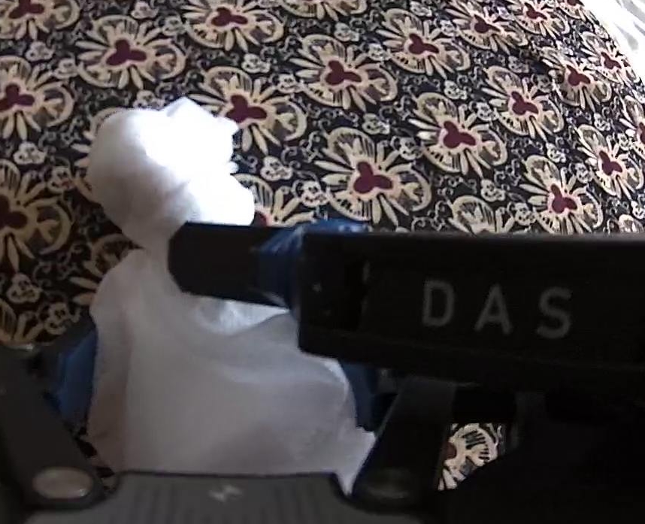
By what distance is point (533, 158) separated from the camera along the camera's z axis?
0.24m

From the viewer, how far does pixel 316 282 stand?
84 millimetres

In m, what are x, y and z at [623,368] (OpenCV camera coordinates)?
(0.033, 0.013, 0.055)

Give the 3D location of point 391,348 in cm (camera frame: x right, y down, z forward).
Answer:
(1.0, 1.2, 7.6)

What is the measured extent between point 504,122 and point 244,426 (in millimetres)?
180

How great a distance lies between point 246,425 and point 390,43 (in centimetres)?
18.4

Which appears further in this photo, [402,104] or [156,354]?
[402,104]

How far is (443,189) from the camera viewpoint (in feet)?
0.71

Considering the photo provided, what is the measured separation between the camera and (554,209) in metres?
0.23

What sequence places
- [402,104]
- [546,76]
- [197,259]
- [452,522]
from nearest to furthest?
[452,522] → [197,259] → [402,104] → [546,76]

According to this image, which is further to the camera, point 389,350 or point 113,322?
point 113,322

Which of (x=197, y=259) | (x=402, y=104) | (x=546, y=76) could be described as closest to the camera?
(x=197, y=259)

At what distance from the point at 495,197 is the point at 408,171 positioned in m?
0.04

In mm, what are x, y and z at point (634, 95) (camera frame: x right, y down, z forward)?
(184, -87, 277)

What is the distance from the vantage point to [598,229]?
232 millimetres

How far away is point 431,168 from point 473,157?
0.02 metres

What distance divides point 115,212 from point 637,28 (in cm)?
63.4

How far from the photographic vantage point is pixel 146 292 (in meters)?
0.13

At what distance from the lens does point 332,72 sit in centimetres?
22.5

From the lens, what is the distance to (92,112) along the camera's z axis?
0.19 metres

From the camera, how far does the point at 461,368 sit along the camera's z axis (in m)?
0.07

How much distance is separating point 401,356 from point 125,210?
9.6cm
